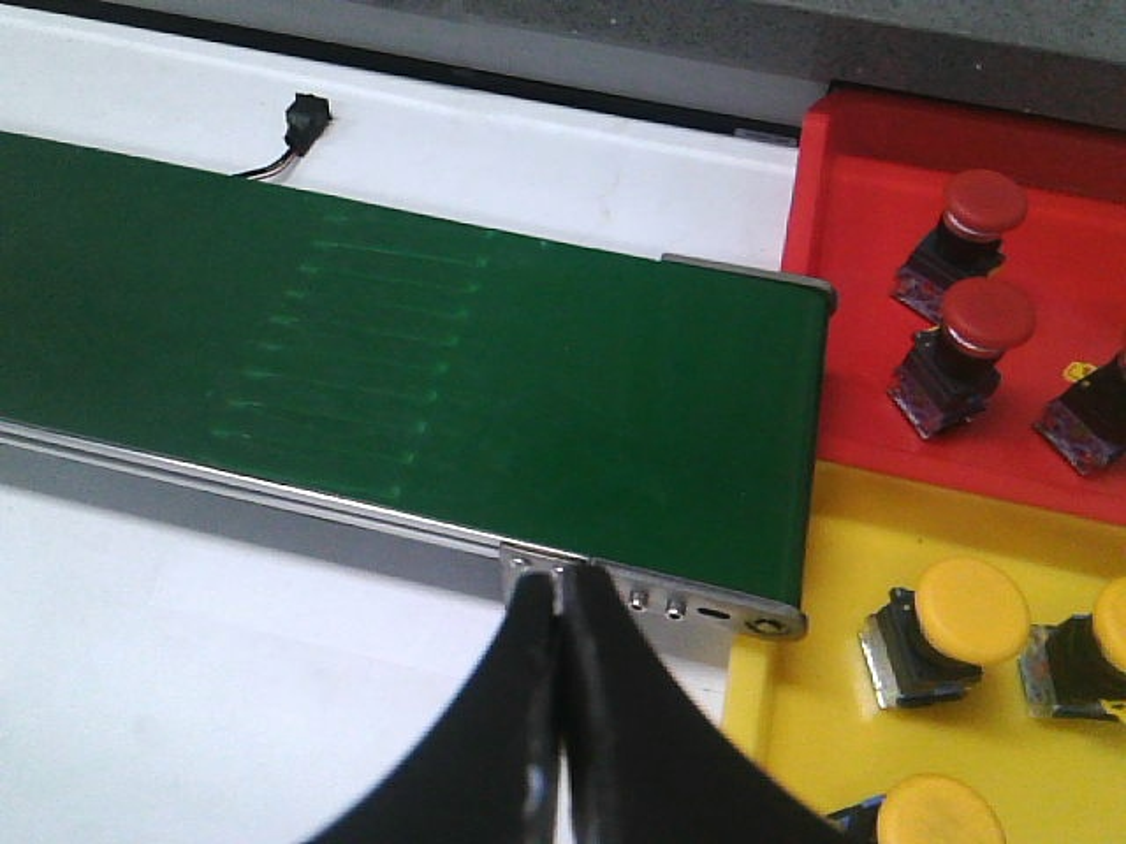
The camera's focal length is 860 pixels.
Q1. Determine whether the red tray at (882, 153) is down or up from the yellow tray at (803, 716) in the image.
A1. up

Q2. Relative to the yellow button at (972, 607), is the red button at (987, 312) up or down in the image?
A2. up

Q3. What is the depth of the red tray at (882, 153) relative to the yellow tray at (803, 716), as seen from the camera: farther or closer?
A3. farther

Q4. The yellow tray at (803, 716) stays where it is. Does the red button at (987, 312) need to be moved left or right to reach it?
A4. left

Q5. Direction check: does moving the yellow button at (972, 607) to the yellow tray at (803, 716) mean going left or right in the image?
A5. left

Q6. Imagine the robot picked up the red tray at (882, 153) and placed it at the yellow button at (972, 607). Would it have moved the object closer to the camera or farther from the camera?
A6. closer

